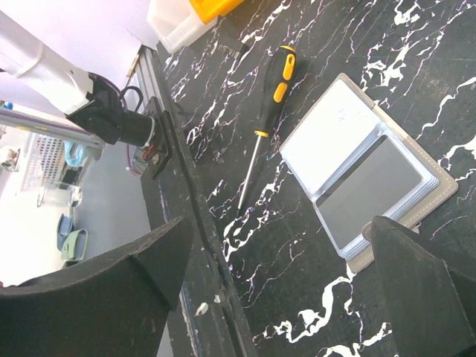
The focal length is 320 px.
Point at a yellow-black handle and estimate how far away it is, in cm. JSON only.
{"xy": [281, 65], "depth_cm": 35.2}
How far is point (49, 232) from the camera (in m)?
0.959
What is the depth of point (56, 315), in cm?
6.1
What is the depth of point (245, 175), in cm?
39.6
